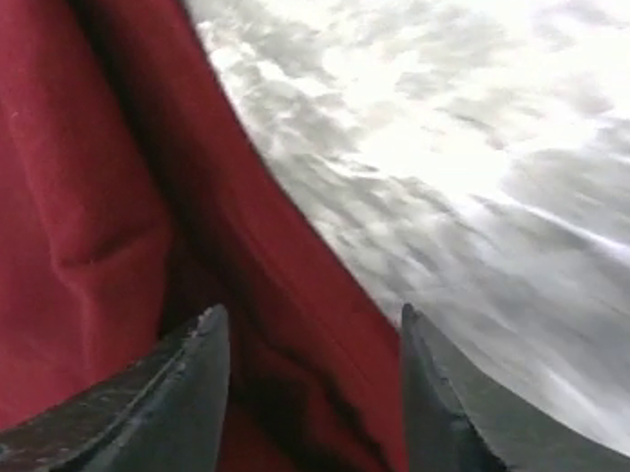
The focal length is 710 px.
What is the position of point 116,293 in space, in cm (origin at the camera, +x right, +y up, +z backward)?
(-4.5, -1.3, -16.5)

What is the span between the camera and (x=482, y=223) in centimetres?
15.3

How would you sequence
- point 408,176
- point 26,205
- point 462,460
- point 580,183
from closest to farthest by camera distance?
point 462,460 < point 580,183 < point 408,176 < point 26,205

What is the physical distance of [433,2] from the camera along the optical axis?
135 mm

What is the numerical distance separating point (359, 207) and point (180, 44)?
0.059 meters

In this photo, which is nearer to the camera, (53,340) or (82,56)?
(82,56)

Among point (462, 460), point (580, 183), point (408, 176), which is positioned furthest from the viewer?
point (408, 176)

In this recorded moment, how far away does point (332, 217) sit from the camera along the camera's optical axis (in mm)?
179

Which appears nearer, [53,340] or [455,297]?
[455,297]

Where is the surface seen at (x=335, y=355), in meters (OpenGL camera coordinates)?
(0.006, -0.033, -0.198)

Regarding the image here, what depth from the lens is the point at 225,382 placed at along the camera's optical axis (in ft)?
0.477

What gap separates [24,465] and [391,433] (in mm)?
141

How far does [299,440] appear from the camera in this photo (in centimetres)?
20.2

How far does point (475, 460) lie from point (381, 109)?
0.095 m

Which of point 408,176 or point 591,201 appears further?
point 408,176

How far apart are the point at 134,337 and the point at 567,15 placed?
11.4 centimetres

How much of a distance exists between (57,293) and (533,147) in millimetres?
149

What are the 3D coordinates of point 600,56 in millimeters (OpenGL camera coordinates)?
(49, 31, -121)

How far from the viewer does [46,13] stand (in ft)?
0.536

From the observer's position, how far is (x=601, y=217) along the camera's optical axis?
0.446ft

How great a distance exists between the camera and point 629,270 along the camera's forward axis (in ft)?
0.452

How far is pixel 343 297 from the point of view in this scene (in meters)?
0.188

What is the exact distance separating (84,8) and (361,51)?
0.074 m
